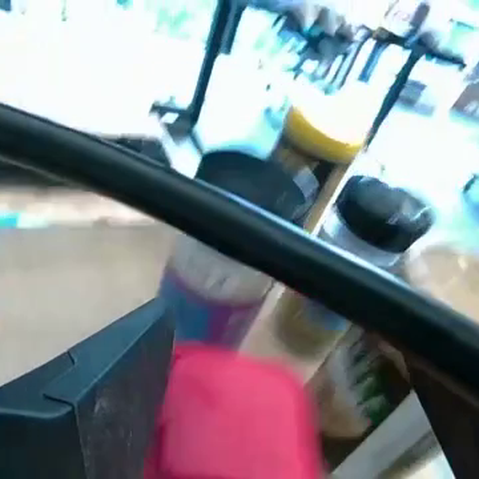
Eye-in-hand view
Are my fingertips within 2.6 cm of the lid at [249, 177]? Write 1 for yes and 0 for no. 0
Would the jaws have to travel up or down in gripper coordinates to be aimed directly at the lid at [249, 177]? up
